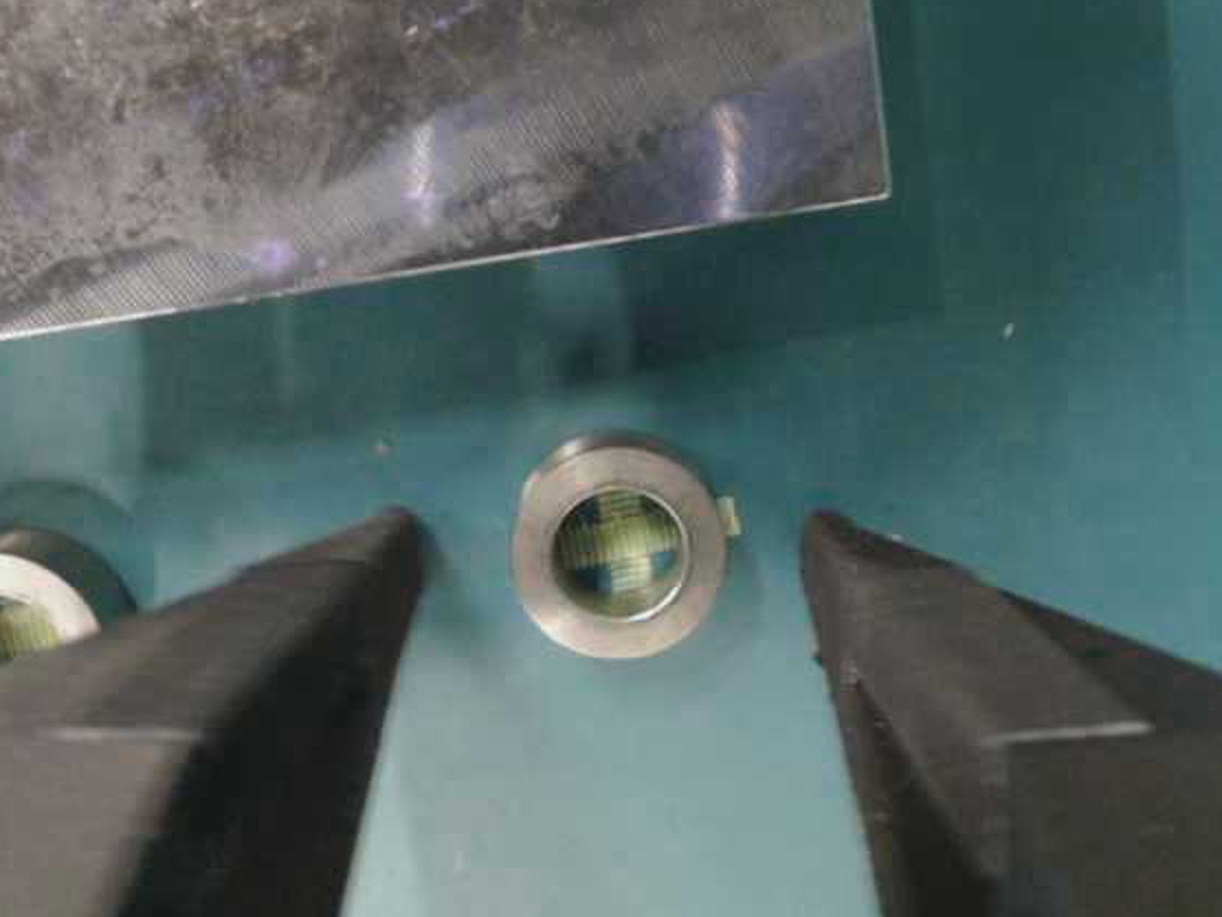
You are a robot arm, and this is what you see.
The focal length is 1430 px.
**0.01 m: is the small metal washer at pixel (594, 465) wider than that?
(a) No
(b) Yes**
(b) Yes

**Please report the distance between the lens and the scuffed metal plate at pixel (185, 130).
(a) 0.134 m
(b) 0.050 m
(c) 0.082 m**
(a) 0.134 m

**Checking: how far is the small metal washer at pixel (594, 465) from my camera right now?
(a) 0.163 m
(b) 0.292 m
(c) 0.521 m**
(a) 0.163 m

